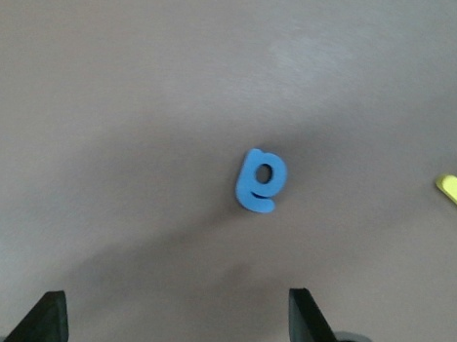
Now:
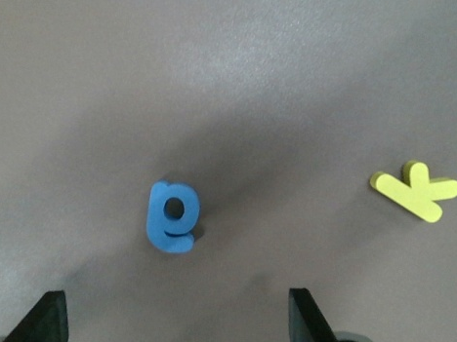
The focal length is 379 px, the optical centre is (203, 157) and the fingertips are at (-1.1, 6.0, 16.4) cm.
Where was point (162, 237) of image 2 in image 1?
[249, 196]
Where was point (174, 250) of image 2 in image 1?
[256, 209]
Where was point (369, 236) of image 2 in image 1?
[425, 228]
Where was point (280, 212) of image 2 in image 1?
[351, 195]
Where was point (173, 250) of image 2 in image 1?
[255, 209]
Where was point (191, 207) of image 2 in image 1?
[278, 175]
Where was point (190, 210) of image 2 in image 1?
[278, 177]
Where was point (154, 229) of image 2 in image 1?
[243, 188]
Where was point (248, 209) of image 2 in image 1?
[325, 186]
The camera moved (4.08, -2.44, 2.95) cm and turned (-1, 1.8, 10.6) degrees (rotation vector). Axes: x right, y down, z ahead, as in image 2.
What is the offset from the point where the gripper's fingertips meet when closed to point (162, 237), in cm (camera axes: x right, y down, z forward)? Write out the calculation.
In image 1: (249, 196)
Lens distortion: small
Without the rotation = (249, 196) rotated by (1, -1.8, -10.6) degrees = (243, 181)
Disparity in x = 243 - 162 = 81 px
Pixels from centre = 243 - 203 = 40 px
Depth = (focal length * move right - pixels from centre * move ahead) / disparity = (379 * 4.08 - 40 * 2.95) / 81 = (1546.32 - 118) / 81 = 1428.32 / 81 = 17.6 cm
Right of the camera = (x - centre x) * depth / focal length = (162 - 203) * 17.6 / 379 = -1.9 cm
Down from the camera = (y - centre y) * depth / focal length = (237 - 157) * 17.6 / 379 = 3.7 cm
From the fingertips = (right, down, depth) - fingertips = (-1.9, 3.7, 17.6) - (-1.1, 6.0, 16.4) = (-0.8, -2.3, 1.2) cm
Between the fingers? no
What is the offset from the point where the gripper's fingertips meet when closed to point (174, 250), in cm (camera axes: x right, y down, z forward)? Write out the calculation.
In image 1: (256, 209)
Lens distortion: small
Without the rotation = (256, 209) rotated by (1, -1.8, -10.6) degrees = (252, 193)
Disparity in x = 252 - 174 = 78 px
Pixels from centre = 252 - 203 = 49 px
Depth = (focal length * move right - pixels from centre * move ahead) / disparity = (379 * 4.08 - 49 * 2.95) / 78 = (1546.32 - 144.55) / 78 = 1401.77 / 78 = 18.0 cm
Right of the camera = (x - centre x) * depth / focal length = (174 - 203) * 18.0 / 379 = -1.4 cm
Down from the camera = (y - centre y) * depth / focal length = (250 - 157) * 18.0 / 379 = 4.4 cm
From the fingertips = (right, down, depth) - fingertips = (-1.4, 4.4, 18.0) - (-1.1, 6.0, 16.4) = (-0.3, -1.6, 1.6) cm
Between the fingers? no
